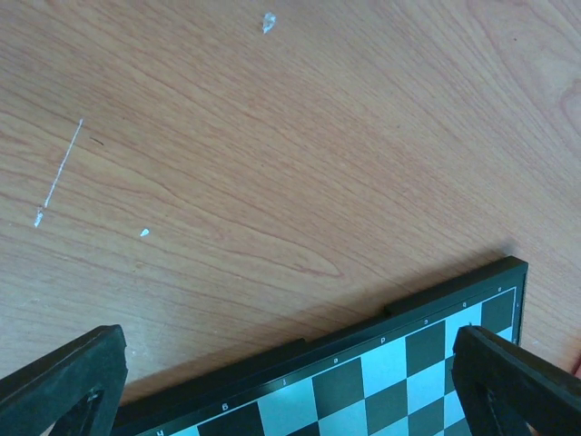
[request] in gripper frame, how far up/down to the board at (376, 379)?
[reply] It's 10.4 cm down.
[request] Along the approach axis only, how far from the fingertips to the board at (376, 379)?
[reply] That'd be 8.0 cm.
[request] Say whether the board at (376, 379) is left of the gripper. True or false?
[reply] false
